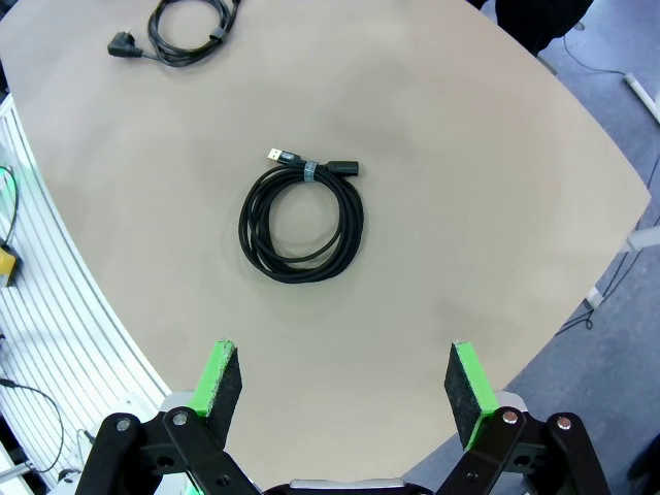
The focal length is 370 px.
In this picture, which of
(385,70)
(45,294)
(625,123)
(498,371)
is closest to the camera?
(498,371)

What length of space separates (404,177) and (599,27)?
187.8 cm

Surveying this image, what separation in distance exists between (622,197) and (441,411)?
339 mm

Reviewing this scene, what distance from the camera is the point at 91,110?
42.6 cm

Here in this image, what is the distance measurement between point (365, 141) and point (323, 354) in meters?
0.228

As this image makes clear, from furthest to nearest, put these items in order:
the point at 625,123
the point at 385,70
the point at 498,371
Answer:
the point at 625,123
the point at 385,70
the point at 498,371

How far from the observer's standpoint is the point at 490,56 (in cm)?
38.7

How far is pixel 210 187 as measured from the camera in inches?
15.69

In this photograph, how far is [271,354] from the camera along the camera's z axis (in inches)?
14.86

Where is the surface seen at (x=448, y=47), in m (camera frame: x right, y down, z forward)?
(0.141, -0.254, 0.392)

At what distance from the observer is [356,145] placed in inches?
15.35

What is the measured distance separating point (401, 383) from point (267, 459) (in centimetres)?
17.0

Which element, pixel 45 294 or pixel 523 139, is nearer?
pixel 523 139

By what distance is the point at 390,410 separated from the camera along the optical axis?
363mm

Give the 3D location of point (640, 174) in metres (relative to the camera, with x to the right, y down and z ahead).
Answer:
(1.338, -0.356, 1.193)

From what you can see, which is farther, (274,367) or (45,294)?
(45,294)

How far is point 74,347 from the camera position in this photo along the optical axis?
551mm

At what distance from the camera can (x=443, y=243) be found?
14.72 inches

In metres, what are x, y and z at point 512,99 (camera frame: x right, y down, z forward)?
(0.212, -0.186, 0.380)

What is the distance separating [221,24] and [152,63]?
11.0 centimetres

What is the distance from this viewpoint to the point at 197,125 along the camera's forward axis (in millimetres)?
408

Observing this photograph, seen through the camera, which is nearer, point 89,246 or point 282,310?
point 282,310

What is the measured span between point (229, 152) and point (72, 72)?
347 millimetres
